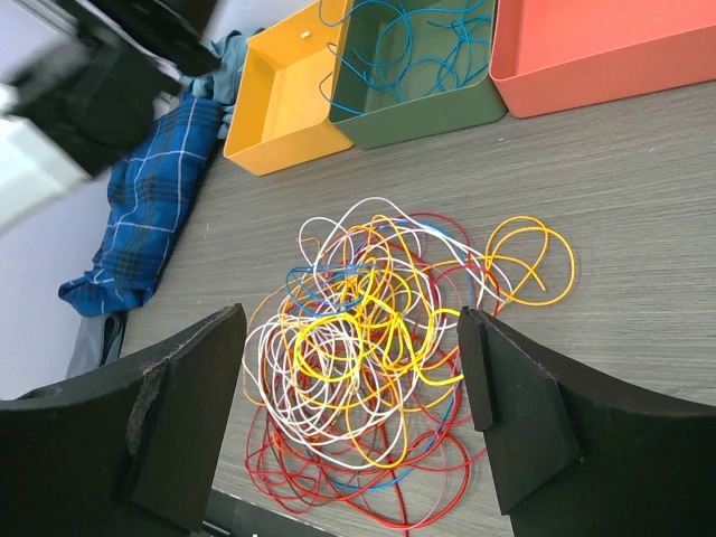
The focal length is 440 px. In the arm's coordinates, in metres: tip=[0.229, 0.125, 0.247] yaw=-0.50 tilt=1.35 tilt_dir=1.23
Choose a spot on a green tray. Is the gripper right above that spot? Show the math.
Green tray: at (388, 122)
Spot straight below the gripper: (537, 399)
Offset right in the image ≈ -0.092 m
Offset up in the image ≈ 0.277 m
Image right, in the arm's axes = (cos(yaw), sin(yaw)) = (cos(-0.50), sin(-0.50)) = (0.878, -0.479)
Image up, in the arm's axes = (-sin(yaw), cos(yaw)) = (0.479, 0.878)
Move = offset right × image right + offset up × image up = -0.092 × (0.878, -0.479) + 0.277 × (0.479, 0.878) = (0.052, 0.287) m
Goal = tip + move = (0.229, 0.125) + (0.052, 0.287) = (0.281, 0.412) m
Length of the move = √(0.052² + 0.287²) = 0.292 m
Lined up (within 0.02 m)? 0.292 ≥ 0.02, so no
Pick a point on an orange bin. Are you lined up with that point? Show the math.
Orange bin: at (548, 55)
Spot straight below the gripper: (537, 399)
Offset right in the image ≈ 0.062 m
Offset up in the image ≈ 0.308 m
Image right, in the arm's axes = (cos(yaw), sin(yaw)) = (cos(-0.50), sin(-0.50)) = (0.878, -0.479)
Image up, in the arm's axes = (-sin(yaw), cos(yaw)) = (0.479, 0.878)
Move = offset right × image right + offset up × image up = 0.062 × (0.878, -0.479) + 0.308 × (0.479, 0.878) = (0.202, 0.241) m
Goal = tip + move = (0.229, 0.125) + (0.202, 0.241) = (0.431, 0.366) m
Length of the move = √(0.202² + 0.241²) = 0.314 m
Lined up (within 0.02 m)? 0.314 ≥ 0.02, so no
